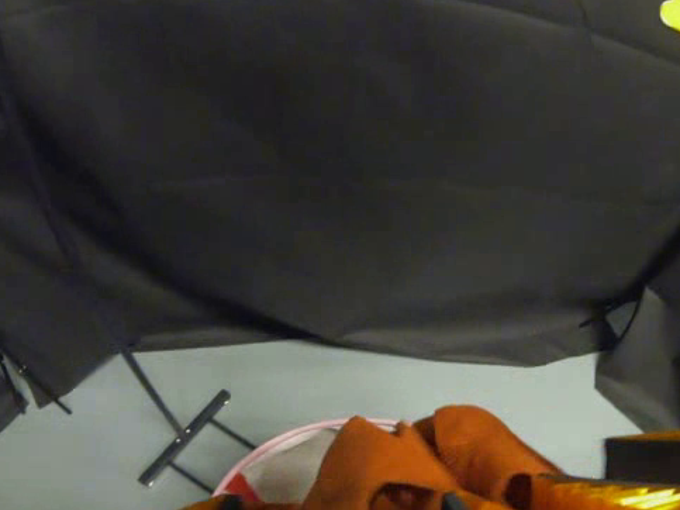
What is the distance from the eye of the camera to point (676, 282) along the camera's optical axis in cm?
76.2

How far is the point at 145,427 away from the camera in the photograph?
0.99 m

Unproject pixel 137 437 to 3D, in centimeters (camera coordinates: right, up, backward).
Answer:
(-52.0, -51.5, -97.3)

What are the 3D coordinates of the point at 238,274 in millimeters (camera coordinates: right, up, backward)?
(-206, -42, -897)

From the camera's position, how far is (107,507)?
2.738 ft

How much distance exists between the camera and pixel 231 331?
106.8 centimetres

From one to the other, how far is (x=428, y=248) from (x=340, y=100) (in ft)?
1.21

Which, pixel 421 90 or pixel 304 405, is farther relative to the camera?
pixel 304 405

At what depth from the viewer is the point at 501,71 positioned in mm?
559

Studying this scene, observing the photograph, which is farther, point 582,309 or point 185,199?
point 582,309

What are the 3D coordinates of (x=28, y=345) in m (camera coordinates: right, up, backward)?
(-0.791, -0.241, -0.922)

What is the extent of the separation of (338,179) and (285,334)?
0.54 meters

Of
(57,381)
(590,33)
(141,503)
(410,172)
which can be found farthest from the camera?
(57,381)

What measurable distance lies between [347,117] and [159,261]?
50.8 centimetres

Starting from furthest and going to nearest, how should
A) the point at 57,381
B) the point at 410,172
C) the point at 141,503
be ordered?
1. the point at 57,381
2. the point at 141,503
3. the point at 410,172

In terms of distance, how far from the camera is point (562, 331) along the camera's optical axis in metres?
1.05

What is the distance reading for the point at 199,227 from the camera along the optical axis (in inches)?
31.39

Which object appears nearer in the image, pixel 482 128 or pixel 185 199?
pixel 482 128

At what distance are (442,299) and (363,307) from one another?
175mm

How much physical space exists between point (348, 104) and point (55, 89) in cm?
45.4

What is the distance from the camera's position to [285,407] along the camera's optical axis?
1.07 metres

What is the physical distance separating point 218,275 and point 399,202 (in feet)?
1.34

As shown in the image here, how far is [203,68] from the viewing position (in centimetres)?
56.0
